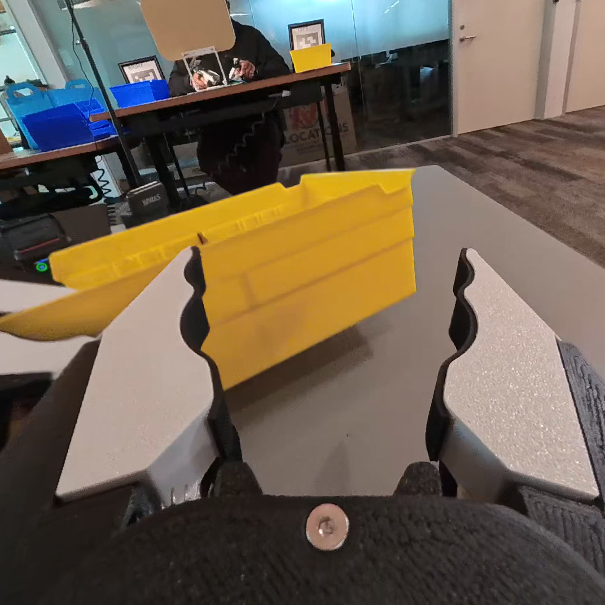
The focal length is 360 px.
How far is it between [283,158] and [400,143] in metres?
1.316

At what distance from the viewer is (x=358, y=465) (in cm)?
23.1

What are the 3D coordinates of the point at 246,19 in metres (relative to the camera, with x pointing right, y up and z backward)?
(-0.498, 2.639, -3.198)

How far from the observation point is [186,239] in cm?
39.7

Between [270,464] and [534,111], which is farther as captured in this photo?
[534,111]

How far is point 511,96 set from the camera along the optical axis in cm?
353.1

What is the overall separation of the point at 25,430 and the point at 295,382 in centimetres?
23.6

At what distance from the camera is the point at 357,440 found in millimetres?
245

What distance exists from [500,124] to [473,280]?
15.171ft

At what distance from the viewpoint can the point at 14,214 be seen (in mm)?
2350

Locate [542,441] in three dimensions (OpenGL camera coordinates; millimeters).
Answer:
(43, -24, -63)

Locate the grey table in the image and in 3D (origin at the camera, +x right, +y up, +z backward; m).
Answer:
(506, 242), at (0.248, 0.075, -0.411)

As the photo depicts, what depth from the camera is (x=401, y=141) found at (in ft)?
12.605

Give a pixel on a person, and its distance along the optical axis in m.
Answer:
(235, 69), 1.927 m

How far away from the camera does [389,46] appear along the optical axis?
10.896ft

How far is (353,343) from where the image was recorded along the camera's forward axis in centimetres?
32.5

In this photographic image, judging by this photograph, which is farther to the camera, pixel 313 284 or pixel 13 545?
pixel 313 284

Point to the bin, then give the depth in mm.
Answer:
(296,265), 238 mm

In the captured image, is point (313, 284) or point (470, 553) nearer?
point (470, 553)

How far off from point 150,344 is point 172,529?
1.83 inches
